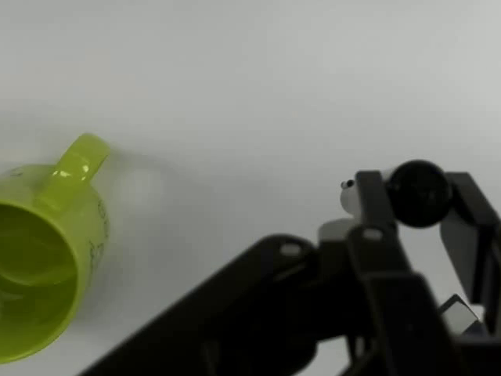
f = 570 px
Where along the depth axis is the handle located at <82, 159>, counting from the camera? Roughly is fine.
It's about 12 inches away.
